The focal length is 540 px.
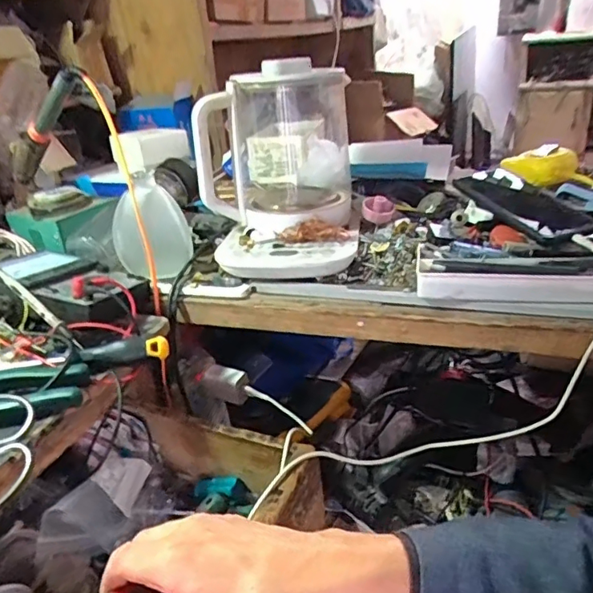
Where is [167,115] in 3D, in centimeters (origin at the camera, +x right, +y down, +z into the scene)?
(-24.7, -34.5, 103.2)

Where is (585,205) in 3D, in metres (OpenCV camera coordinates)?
(0.339, -0.107, 0.635)

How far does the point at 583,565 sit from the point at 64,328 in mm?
480

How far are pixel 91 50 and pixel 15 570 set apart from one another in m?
0.857

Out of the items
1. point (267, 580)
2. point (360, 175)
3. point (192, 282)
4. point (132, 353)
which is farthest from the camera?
point (360, 175)

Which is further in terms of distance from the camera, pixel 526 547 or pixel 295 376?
pixel 295 376

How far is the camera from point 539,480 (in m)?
0.740

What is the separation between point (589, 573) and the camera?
0.328 m

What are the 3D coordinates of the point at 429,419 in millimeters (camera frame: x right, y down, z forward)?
(206, 190, 836)

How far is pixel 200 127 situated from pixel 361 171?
23.0 centimetres

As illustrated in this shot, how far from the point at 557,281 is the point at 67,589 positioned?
0.541 metres

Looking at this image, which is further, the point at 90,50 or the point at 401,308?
the point at 90,50

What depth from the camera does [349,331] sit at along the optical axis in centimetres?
57.4

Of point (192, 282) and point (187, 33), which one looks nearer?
point (192, 282)

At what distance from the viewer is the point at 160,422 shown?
1.936 feet

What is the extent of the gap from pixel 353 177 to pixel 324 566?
0.539 metres

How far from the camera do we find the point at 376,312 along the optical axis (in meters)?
0.559

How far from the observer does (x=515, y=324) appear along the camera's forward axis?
0.512 meters

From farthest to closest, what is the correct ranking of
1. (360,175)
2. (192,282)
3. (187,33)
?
(187,33)
(360,175)
(192,282)

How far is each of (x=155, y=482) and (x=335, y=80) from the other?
0.503 m

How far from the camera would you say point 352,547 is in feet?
1.087

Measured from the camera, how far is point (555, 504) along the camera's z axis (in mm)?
722

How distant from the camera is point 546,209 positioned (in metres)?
0.626
